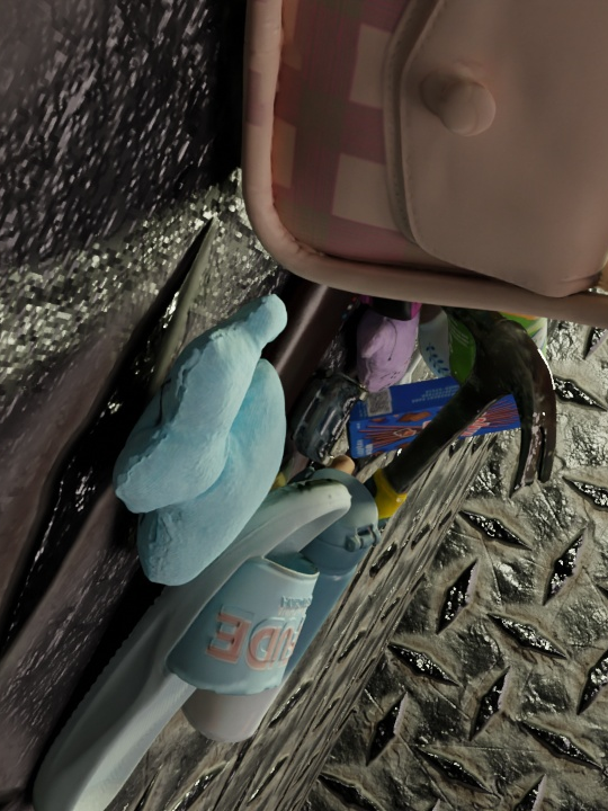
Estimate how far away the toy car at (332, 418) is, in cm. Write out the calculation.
Opposite edges: (345, 374), (304, 457)
Actual size parallel to the image plane ≈ 6.0 cm
Size in pixels = √((345 − 304)² + (457 − 374)²) = 93 px
Focal length ≈ 1030 px
Depth = focal length × actual size / size in pixels = 1030 × 6.0 / 93 = 66.5 cm
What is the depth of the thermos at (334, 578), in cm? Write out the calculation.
Opposite edges: (353, 462), (202, 734)
Actual size parallel to the image plane ≈ 21.1 cm
Size in pixels = √((353 − 202)² + (734 − 462)²) = 311 px
Depth = focal length × actual size / size in pixels = 1030 × 21.1 / 311 = 69.9 cm
